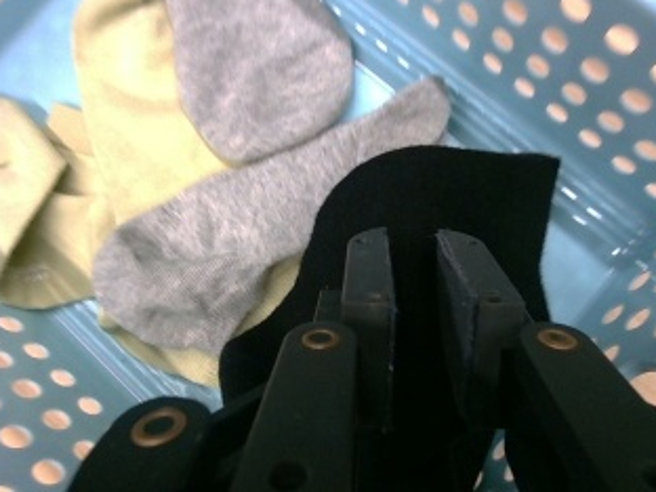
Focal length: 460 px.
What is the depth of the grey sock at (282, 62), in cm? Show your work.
Real size ~ 7.0 cm
Edge pixels: (179, 78), (349, 53)
Apparent size = sqrt((349 - 179)**2 + (78 - 53)**2) = 172 px
Depth = focal length * real size / apparent size = 460 * 7.0 / 172 = 18.7 cm
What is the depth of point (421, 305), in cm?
11.8
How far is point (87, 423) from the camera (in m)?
0.160
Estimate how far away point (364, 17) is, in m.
0.194
